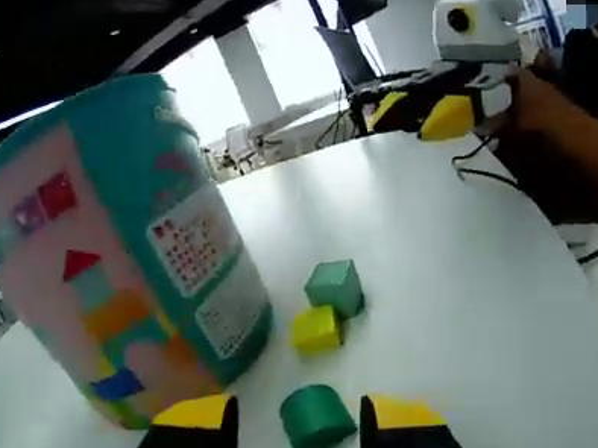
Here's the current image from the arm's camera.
For the small yellow block located at (316,333), the width is 0.030 m.
Measured across, the green block located at (333,284) comes to 0.038 m.
The distance between the camera and the teal-and-pink toy bucket located at (96,216) comes out to 0.140 m.
The green block located at (333,284) appears at a camera distance of 0.209 m.
